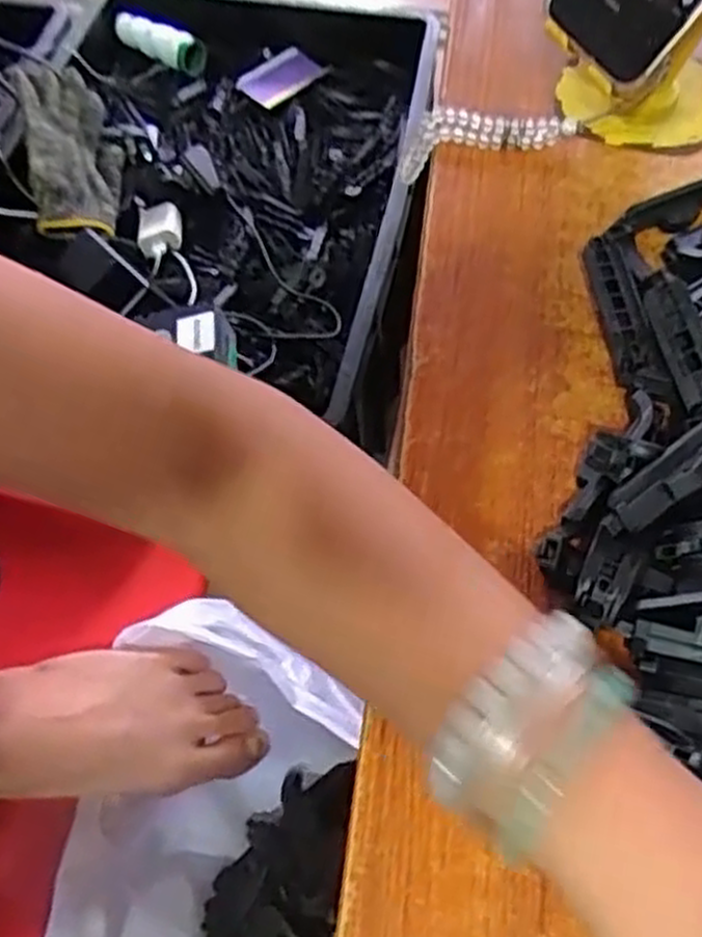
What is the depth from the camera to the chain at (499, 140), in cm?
44.2
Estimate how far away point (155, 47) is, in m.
0.971
